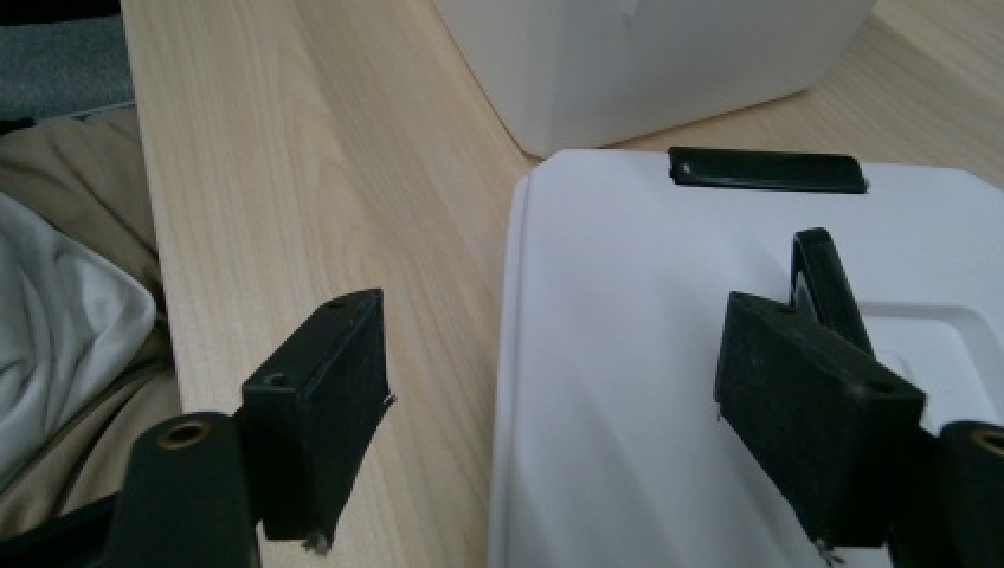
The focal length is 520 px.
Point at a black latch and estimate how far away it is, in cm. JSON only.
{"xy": [766, 169], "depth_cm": 18.0}
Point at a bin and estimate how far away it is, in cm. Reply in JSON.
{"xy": [652, 60], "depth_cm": 18.4}
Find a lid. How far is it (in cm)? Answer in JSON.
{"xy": [640, 294], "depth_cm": 15.7}
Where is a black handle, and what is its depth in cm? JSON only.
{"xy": [822, 285], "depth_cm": 10.1}
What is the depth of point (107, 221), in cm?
30.1
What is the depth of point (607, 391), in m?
0.141
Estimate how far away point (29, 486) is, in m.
0.218
